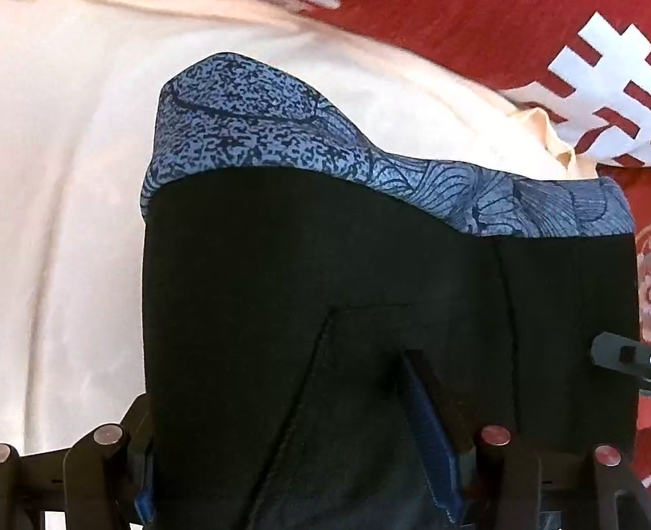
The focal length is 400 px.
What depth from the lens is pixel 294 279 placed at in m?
0.10

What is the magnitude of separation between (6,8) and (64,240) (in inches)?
8.01

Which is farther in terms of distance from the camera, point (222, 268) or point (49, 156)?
point (49, 156)

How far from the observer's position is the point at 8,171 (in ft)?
0.60

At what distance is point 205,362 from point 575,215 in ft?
0.64

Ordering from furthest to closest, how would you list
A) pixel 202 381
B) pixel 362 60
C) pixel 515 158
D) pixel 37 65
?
1. pixel 515 158
2. pixel 362 60
3. pixel 37 65
4. pixel 202 381

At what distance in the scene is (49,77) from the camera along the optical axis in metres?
0.20

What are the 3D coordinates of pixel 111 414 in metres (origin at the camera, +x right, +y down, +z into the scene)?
(-0.119, 0.086, 0.191)

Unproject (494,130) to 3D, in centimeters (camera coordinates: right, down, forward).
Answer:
(17.6, -13.6, 36.9)

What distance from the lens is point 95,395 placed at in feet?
0.62

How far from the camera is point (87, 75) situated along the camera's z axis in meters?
0.22

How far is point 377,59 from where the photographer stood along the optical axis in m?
0.31

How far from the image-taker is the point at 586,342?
0.588 ft

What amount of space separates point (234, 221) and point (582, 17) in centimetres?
37.1

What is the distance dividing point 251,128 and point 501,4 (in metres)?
0.28

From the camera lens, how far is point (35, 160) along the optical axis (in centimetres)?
19.5

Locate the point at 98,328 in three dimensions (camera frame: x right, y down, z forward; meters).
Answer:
(-0.129, 0.038, 0.199)

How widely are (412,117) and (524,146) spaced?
0.541 ft

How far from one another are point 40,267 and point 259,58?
0.22 m

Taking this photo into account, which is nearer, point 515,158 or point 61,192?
point 61,192

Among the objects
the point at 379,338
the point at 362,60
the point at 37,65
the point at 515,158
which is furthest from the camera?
the point at 515,158

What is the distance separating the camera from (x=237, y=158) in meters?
0.10

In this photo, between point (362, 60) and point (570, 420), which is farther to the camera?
point (362, 60)
